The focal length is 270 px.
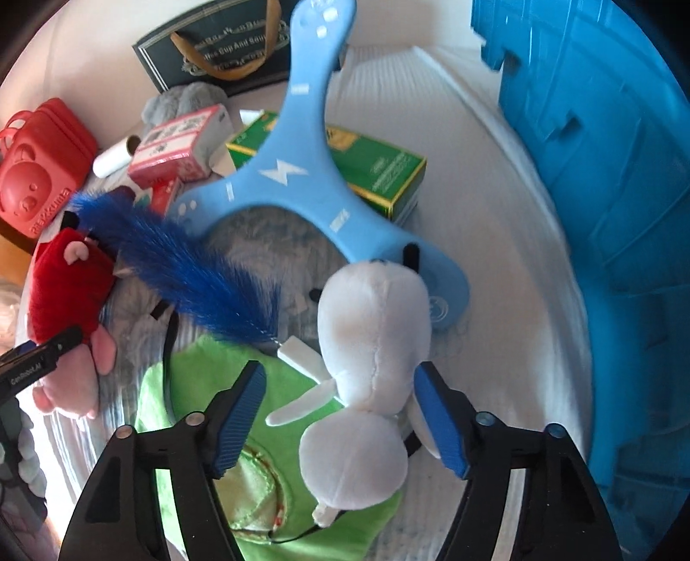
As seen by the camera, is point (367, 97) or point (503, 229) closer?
point (503, 229)

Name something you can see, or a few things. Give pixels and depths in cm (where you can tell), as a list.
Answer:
- green box (379, 168): 14.9 cm
- green cloth (189, 388): 15.4 cm
- blue bin (603, 172)
- white goose plush (371, 328): 11.0 cm
- light-blue three-armed toy (297, 181): 15.4 cm
- blue feather wand (181, 267): 16.3 cm

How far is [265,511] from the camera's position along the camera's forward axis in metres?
0.119

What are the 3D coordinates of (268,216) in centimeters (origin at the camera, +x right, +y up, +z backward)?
(-6.0, 6.4, -20.9)

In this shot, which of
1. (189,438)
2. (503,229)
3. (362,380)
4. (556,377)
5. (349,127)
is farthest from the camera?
(349,127)

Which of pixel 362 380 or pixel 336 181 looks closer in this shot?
pixel 362 380

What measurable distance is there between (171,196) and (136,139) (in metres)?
0.224

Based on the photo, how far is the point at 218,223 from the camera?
0.632 feet

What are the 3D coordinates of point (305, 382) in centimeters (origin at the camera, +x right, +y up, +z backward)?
(-2.1, -5.4, -15.3)

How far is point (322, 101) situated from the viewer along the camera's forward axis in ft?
0.434

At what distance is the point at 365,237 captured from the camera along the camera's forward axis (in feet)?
0.486

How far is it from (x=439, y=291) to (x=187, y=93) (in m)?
0.371

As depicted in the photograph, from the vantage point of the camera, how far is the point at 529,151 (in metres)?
0.198

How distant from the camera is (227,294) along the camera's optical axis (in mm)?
160

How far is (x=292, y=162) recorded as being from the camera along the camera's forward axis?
5.96 inches

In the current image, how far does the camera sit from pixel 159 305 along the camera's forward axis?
190mm

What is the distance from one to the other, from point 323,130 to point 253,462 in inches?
8.10

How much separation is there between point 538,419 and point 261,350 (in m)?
0.199
